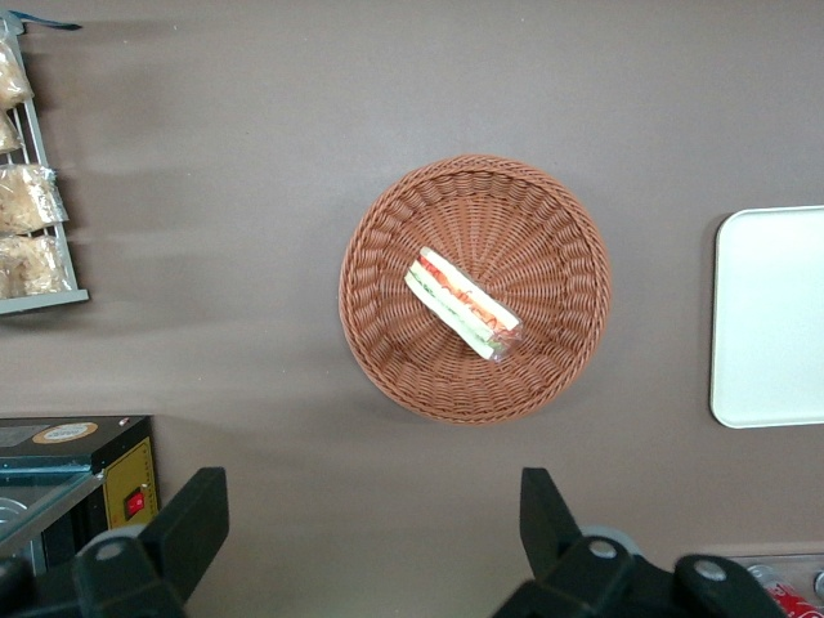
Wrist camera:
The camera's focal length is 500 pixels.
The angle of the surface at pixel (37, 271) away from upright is 73°.
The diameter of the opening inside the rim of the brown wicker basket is 11 inches.
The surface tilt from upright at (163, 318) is 90°.
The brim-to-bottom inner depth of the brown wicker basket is 2 inches.
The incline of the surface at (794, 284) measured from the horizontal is 0°.
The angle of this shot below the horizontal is 82°.
